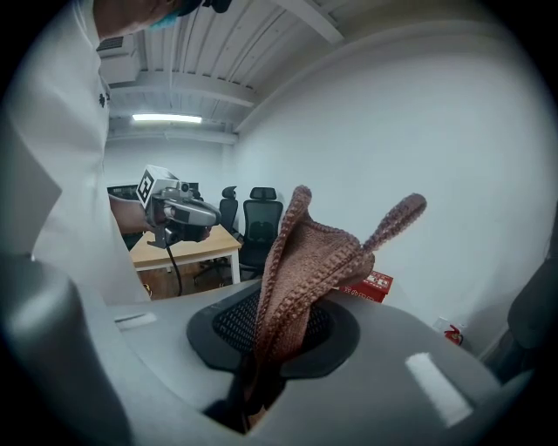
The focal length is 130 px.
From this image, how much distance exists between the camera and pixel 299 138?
1.256 metres

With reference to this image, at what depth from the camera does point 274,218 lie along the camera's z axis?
60.43 inches

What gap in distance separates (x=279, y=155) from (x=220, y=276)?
1.663 metres

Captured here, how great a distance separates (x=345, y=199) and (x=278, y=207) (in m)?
0.790

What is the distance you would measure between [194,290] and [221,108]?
310.9cm

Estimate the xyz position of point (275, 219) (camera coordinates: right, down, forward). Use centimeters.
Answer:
(-5.2, -0.8, 153.3)

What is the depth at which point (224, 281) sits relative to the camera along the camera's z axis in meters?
1.397

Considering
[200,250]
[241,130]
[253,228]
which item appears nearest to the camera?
[200,250]

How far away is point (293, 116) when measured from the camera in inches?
50.44

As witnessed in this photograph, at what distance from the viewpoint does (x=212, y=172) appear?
273.0 cm

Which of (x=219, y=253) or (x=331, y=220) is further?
(x=331, y=220)

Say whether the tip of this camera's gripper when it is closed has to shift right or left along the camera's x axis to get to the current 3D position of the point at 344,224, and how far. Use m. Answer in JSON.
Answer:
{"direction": "right", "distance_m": 0.523}

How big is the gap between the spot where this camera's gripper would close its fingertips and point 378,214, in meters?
0.961

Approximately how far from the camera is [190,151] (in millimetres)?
2397

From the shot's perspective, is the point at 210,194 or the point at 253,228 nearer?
the point at 253,228

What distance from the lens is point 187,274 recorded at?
1.420 metres

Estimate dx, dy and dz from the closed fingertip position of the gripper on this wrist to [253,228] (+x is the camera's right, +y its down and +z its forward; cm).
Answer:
(-29.4, 4.0, 138.4)

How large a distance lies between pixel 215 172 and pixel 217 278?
2.368 m

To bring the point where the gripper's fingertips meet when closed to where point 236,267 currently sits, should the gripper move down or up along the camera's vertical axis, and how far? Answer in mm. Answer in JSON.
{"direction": "down", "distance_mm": 267}

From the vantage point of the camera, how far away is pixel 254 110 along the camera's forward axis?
5.764 feet

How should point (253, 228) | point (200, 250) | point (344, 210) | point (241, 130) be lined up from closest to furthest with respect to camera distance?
point (200, 250) < point (344, 210) < point (253, 228) < point (241, 130)

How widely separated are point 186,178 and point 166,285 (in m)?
2.217

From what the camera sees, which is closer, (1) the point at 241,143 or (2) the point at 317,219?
(2) the point at 317,219

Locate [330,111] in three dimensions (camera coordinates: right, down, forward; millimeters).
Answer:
(455, -991, 944)

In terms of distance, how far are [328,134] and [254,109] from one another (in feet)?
5.030

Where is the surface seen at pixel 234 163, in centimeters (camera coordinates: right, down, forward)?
(-95.3, -122.9, 261.4)

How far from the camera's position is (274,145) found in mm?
1583
